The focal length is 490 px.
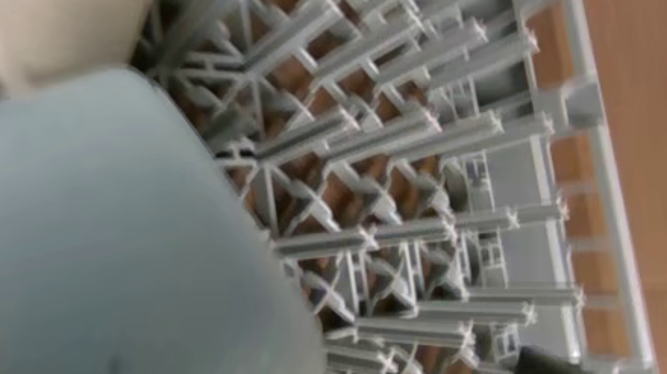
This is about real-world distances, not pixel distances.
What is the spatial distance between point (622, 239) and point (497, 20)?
0.593 feet

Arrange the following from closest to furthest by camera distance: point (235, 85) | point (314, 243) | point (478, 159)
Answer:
point (314, 243) → point (235, 85) → point (478, 159)

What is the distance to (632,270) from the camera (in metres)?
0.337

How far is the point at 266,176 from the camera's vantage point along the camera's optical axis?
10.91 inches

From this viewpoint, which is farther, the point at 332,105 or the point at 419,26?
the point at 332,105

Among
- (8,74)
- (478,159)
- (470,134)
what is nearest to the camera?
(8,74)

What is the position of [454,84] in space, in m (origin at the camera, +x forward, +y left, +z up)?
(0.378, -0.087, 0.075)

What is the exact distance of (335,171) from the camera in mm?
316

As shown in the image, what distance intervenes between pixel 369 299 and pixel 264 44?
0.539 ft

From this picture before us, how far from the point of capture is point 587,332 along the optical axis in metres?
0.356

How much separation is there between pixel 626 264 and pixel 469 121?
5.73 inches

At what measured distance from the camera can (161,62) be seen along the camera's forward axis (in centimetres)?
24.7

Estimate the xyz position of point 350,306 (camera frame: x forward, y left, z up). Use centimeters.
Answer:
(29.7, -1.0, -7.2)

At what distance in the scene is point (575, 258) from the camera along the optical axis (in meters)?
0.359

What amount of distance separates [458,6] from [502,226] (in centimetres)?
18.7

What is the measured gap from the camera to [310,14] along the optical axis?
23.2cm

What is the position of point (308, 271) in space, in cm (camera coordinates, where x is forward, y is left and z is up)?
(28.4, 1.5, -4.9)

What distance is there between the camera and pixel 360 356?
0.909 ft

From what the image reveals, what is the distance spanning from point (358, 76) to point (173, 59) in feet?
0.431

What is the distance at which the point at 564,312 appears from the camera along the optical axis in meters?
0.356

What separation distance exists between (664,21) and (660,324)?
272 millimetres

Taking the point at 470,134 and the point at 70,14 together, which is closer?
the point at 70,14

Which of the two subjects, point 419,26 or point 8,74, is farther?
point 419,26
